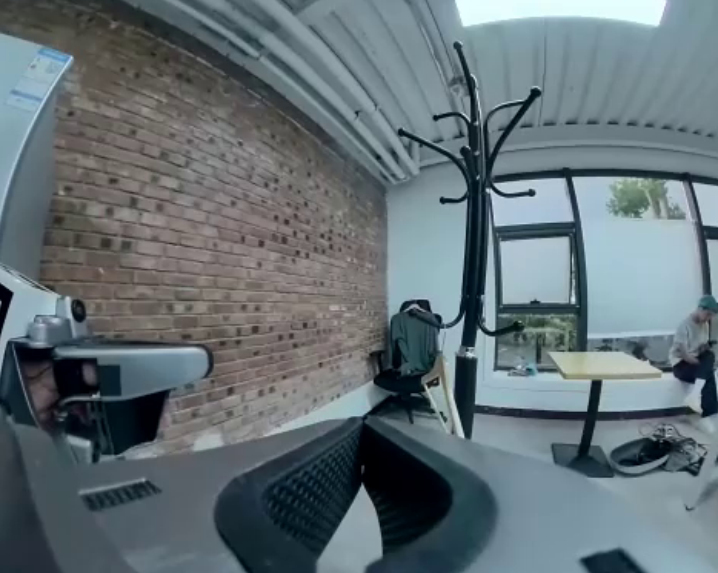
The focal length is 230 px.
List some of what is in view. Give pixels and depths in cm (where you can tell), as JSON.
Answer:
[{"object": "coat rack", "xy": [472, 255], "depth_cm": 46.7}, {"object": "hanger", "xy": [446, 395]}]

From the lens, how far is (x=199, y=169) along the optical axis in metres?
0.93

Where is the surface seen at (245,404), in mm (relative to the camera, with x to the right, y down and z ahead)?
(-608, 619, 1074)

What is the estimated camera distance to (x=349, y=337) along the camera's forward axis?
1.93 m

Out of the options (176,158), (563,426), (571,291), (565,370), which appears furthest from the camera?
(571,291)

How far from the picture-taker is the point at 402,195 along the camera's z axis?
264.3 cm

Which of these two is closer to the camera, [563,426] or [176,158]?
[176,158]

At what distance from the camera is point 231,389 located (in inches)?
40.28

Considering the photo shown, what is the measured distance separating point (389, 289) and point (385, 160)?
1.38 metres

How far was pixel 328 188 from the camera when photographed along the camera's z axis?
5.760 feet

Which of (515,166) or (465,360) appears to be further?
(515,166)

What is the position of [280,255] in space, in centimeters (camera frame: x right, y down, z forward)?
(-47.0, -18.6, 135.4)

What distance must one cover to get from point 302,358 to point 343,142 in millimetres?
1835

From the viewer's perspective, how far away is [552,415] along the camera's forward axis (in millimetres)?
1631

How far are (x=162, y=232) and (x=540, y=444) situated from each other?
2.72 m

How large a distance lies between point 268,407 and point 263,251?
2.948ft

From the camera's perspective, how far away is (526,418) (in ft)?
5.72

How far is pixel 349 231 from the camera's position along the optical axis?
198.2 cm
